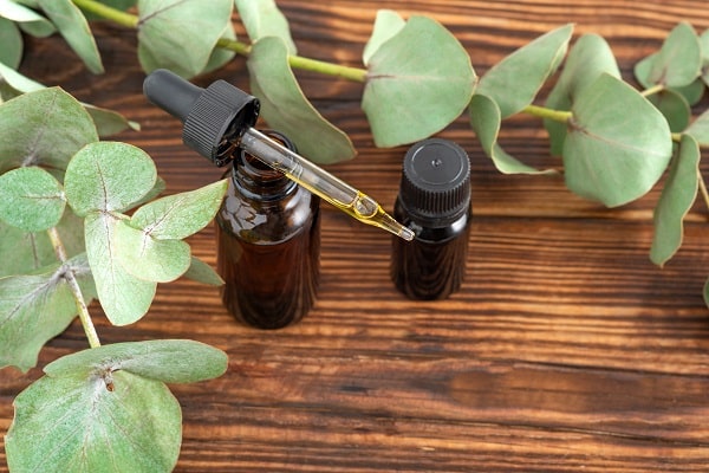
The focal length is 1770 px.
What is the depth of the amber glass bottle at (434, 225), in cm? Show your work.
Edges: (435, 138), (428, 300)
Actual size ~ 5.3 cm
Size in pixels = sqrt((435 - 428)**2 + (300 - 138)**2) = 162 px
Distance from the camera = focal length * actual size / size in pixels = 1770 * 5.3 / 162 = 57.9 cm
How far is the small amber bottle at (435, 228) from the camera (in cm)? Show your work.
Edges: (436, 138), (428, 300)
Actual size ~ 5.3 cm
Size in pixels = sqrt((436 - 428)**2 + (300 - 138)**2) = 162 px
Distance from the camera = focal length * actual size / size in pixels = 1770 * 5.3 / 162 = 57.9 cm
